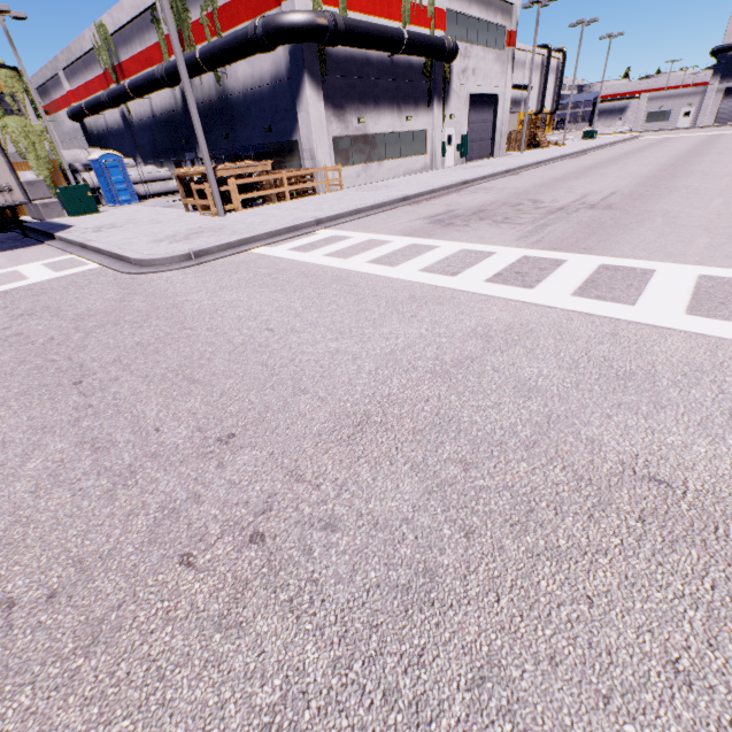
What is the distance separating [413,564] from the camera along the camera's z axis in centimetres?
229

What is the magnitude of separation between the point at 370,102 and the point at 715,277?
20400 millimetres

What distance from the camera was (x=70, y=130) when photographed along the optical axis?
3924 cm

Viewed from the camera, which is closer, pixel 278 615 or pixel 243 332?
pixel 278 615

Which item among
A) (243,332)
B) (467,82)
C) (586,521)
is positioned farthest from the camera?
(467,82)

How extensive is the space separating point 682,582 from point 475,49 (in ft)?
112

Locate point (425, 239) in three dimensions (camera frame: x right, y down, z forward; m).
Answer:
(1.54, -3.26, 9.50)

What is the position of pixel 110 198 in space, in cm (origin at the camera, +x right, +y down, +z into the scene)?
(-1609, -1055, 2316)

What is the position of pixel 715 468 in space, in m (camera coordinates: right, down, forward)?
(2.58, 0.76, 2.72)

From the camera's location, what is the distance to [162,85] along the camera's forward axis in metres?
22.5

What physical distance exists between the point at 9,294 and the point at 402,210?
37.9 feet

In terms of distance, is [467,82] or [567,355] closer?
[567,355]

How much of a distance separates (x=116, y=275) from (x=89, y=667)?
9.25 meters

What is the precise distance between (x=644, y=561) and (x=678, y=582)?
6.6 inches

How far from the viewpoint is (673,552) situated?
2226mm

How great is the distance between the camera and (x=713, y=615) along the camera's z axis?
1.93 metres

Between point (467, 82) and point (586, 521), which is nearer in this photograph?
point (586, 521)

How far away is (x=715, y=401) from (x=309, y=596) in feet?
12.6

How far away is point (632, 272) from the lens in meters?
6.27

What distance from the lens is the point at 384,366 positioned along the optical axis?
4340mm

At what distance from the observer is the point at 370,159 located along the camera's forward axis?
21.8 meters

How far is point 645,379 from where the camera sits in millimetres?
3705

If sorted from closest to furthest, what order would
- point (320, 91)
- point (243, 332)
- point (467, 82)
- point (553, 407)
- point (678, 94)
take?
point (553, 407) → point (243, 332) → point (320, 91) → point (467, 82) → point (678, 94)
